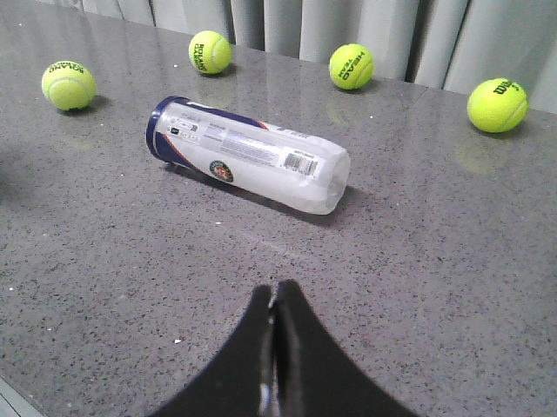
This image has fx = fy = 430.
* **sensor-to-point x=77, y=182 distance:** 19.3 inches
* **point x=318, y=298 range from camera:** 14.0 inches
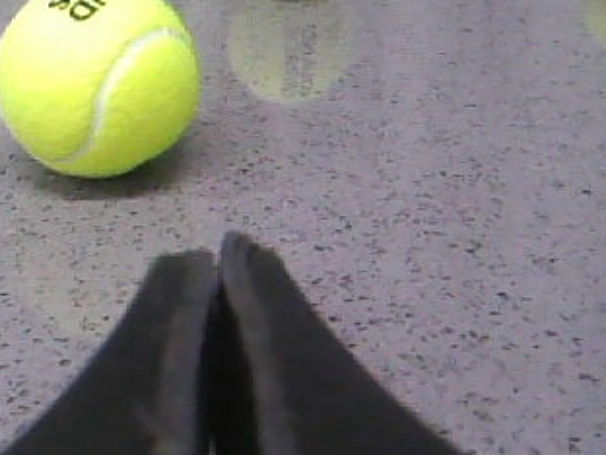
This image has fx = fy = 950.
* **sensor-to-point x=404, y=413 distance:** 3.3 inches
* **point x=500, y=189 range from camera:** 12.8 inches
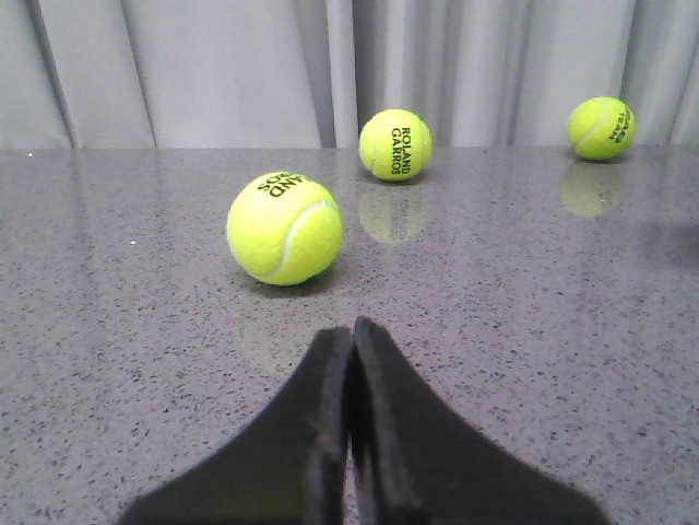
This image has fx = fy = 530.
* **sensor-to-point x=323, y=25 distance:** 23.6 inches
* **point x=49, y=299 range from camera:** 12.3 inches
